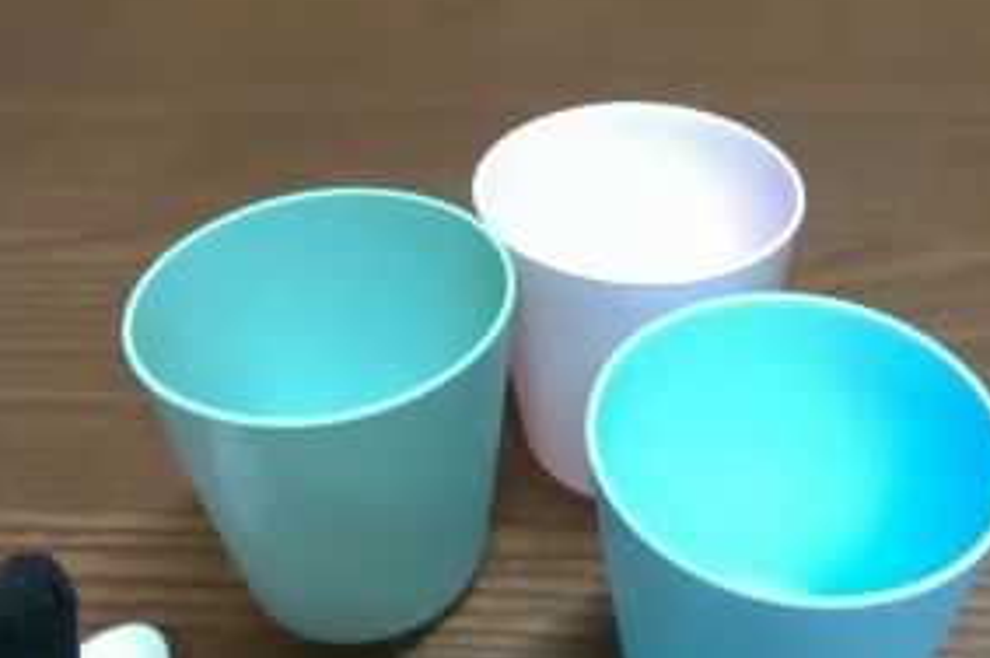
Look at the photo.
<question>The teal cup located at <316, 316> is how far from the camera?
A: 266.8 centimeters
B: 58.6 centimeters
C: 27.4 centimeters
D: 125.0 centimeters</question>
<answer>C</answer>
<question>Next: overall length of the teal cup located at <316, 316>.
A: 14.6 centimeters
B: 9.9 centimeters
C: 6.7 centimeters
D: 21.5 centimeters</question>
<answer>B</answer>
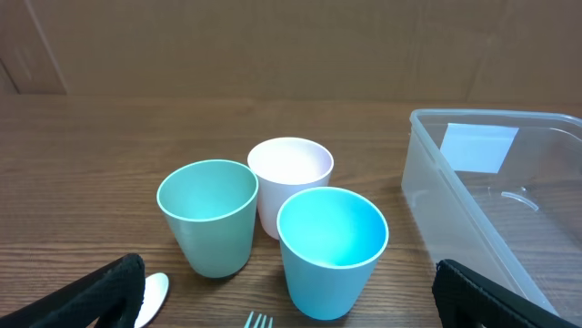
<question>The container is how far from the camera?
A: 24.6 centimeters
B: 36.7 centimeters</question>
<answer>B</answer>
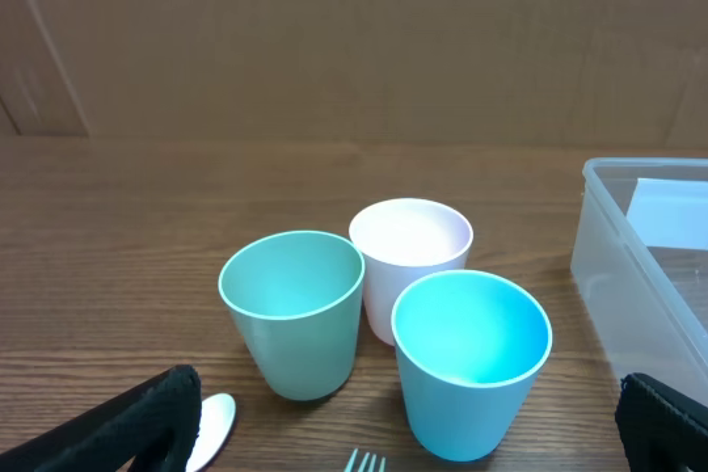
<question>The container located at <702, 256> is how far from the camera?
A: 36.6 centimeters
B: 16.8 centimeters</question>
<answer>A</answer>
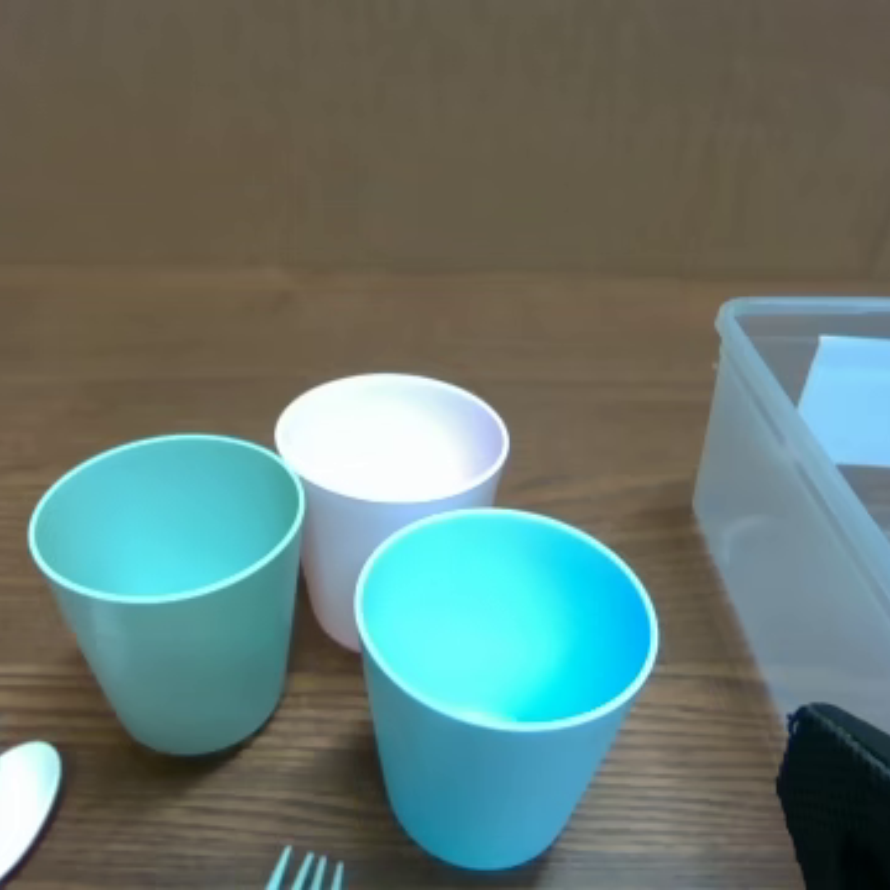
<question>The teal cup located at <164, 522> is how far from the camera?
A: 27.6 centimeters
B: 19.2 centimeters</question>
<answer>A</answer>
